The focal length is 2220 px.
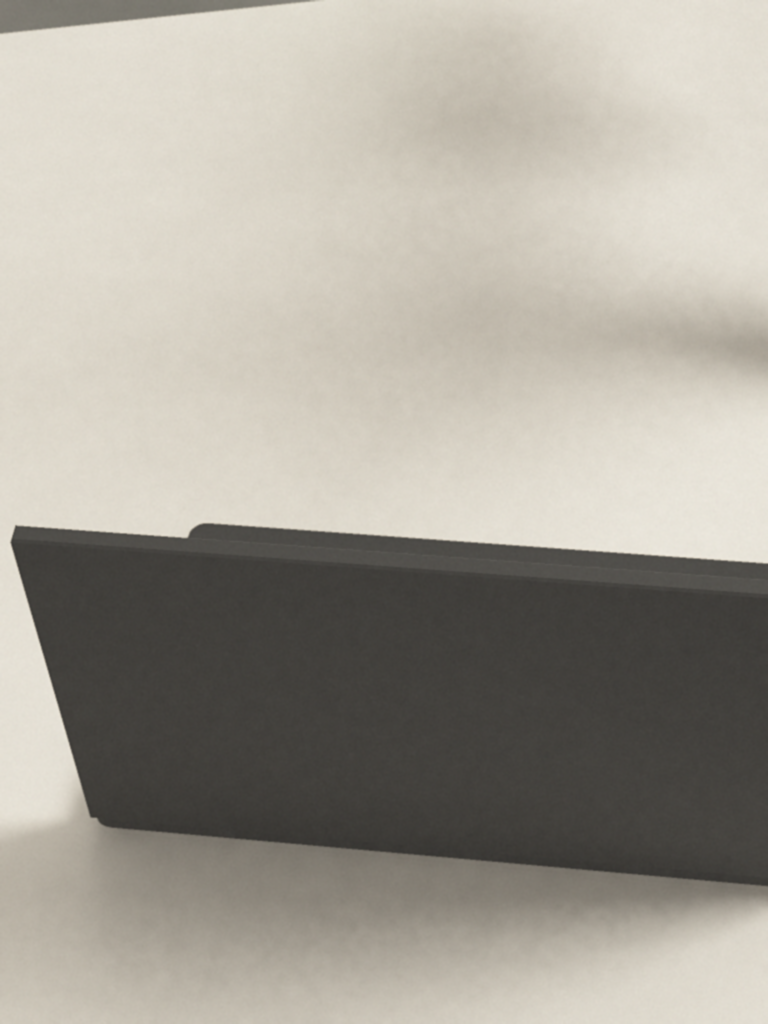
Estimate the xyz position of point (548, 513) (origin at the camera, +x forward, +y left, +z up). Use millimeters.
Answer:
(1139, -84, -1)

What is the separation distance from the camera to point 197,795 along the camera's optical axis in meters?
0.93

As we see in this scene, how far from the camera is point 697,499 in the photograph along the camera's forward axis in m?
1.15

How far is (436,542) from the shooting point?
3.610 feet

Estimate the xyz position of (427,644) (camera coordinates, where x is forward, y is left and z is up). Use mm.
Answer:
(820, -16, -49)

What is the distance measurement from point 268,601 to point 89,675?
9.5 cm

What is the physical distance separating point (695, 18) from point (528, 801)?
899 millimetres

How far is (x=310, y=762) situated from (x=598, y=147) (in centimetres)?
69.1

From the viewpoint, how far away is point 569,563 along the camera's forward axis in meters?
1.08

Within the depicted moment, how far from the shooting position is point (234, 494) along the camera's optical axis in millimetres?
1157

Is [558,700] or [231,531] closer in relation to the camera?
[558,700]

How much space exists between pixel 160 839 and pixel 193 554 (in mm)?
202

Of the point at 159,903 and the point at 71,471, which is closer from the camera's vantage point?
the point at 159,903

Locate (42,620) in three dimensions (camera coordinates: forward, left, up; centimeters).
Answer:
(84.0, 12.9, -4.1)

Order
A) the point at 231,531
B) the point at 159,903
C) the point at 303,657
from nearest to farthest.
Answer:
1. the point at 303,657
2. the point at 159,903
3. the point at 231,531

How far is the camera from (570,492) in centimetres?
115.4

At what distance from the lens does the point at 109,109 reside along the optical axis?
5.010 feet

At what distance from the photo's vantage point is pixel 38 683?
1036mm

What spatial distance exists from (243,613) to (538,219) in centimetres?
63.1

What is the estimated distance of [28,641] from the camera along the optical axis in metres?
1.06

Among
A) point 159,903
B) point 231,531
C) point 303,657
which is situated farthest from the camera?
point 231,531

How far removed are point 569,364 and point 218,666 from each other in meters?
0.46
